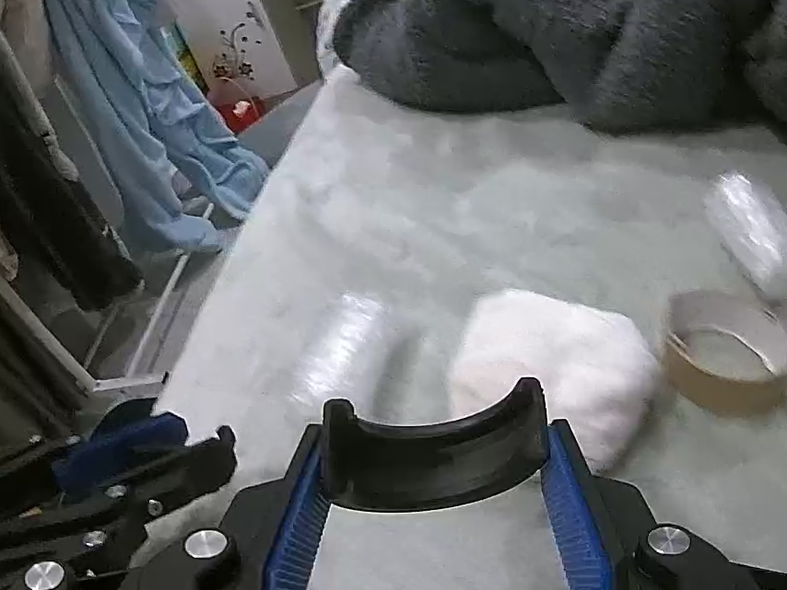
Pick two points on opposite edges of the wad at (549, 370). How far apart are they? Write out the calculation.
Physical span ~ 7.2 cm
Endpoints: (461, 339), (651, 406)
Span in the image = sqrt((651 - 461)**2 + (406 - 339)**2) = 201 px
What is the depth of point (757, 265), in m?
0.21
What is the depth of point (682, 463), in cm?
17.7
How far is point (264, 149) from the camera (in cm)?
140.9
